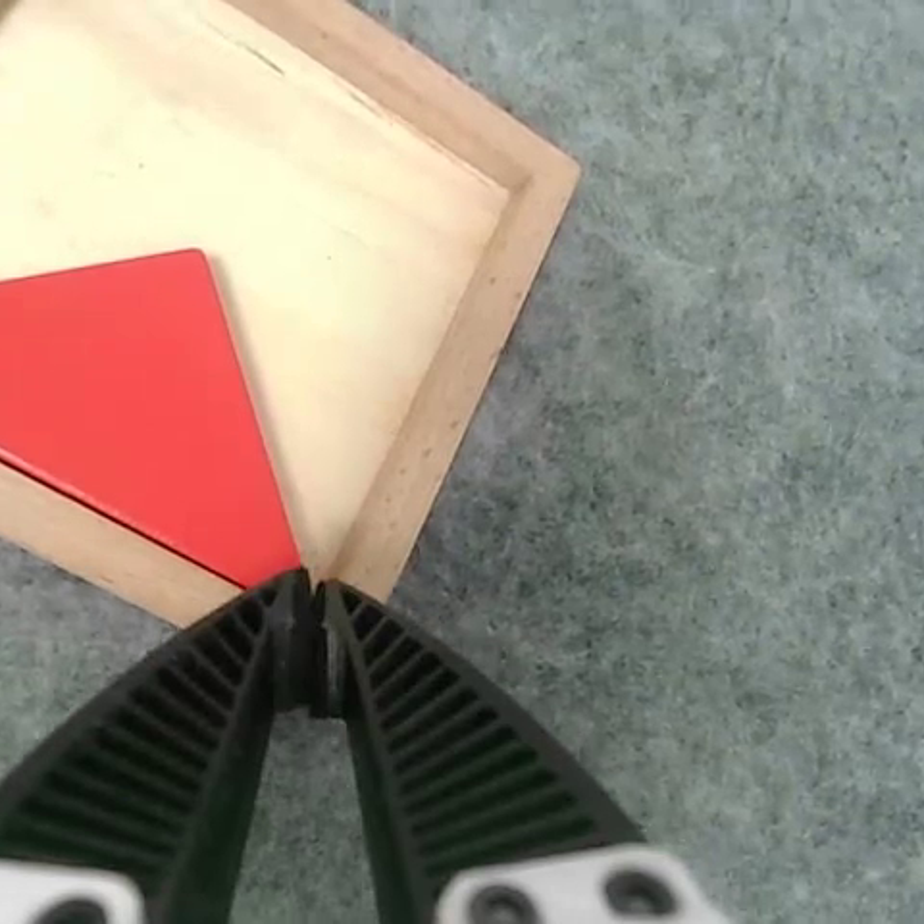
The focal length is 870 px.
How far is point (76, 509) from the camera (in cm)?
14.3
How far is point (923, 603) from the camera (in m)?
0.205
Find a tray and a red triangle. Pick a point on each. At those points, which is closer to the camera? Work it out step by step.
Tray: at (468, 384), depth ~ 17.1 cm
Red triangle: at (76, 384), depth ~ 14.5 cm
Compare the depths: 14.5 < 17.1
Closer: red triangle
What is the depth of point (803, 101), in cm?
22.2
